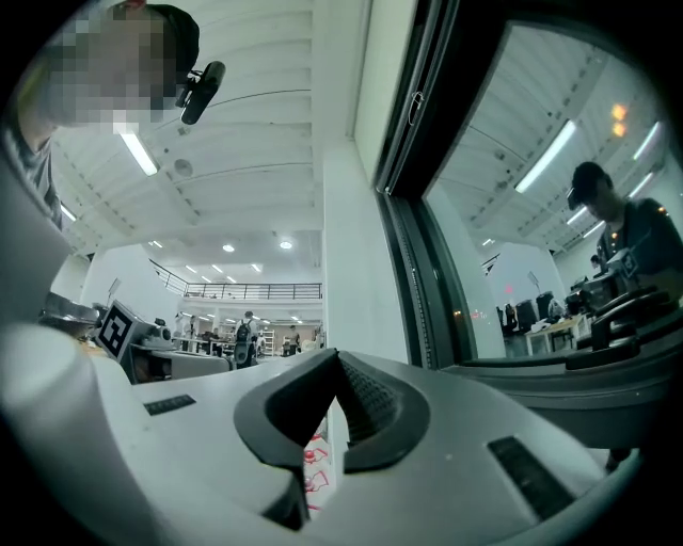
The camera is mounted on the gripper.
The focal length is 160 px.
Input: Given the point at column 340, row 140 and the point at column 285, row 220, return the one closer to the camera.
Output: The point at column 340, row 140
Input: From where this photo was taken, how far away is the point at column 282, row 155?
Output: 4.2 ft
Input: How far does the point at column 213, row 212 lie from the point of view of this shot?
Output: 5.8 ft
